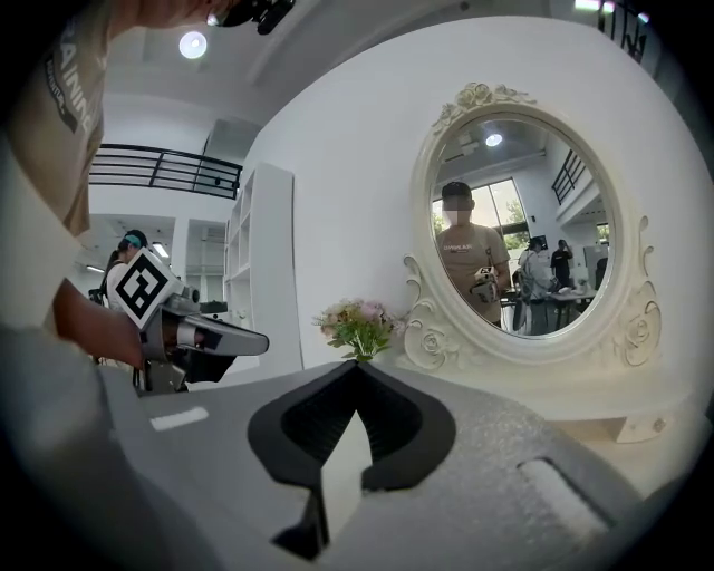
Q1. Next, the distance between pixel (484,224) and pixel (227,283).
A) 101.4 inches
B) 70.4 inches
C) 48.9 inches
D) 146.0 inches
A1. B) 70.4 inches

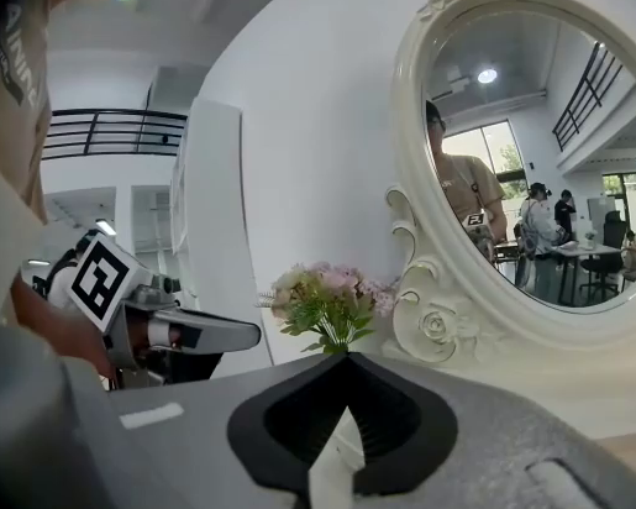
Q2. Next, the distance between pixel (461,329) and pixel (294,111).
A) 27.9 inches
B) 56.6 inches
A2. A) 27.9 inches

